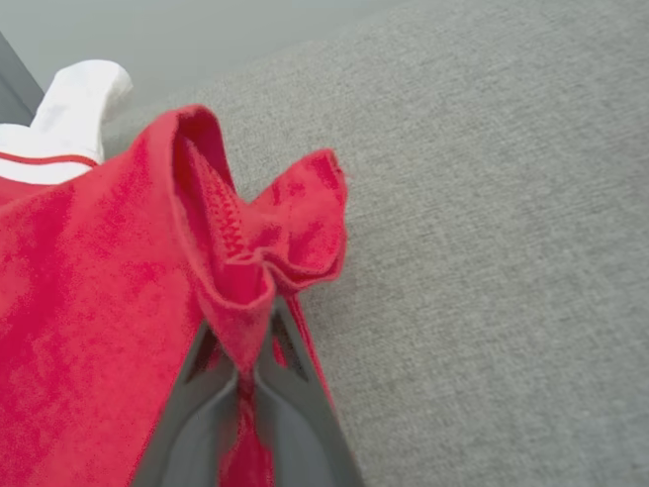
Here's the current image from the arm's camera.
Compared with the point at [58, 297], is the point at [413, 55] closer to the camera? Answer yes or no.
no

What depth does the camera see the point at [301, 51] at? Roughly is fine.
26 centimetres

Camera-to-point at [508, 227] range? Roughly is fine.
15 centimetres

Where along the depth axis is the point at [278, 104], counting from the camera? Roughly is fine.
22 centimetres

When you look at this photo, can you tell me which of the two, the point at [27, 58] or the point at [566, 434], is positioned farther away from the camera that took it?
the point at [27, 58]

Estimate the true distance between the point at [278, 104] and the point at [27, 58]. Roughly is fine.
42 centimetres

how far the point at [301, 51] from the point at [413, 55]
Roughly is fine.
6 centimetres

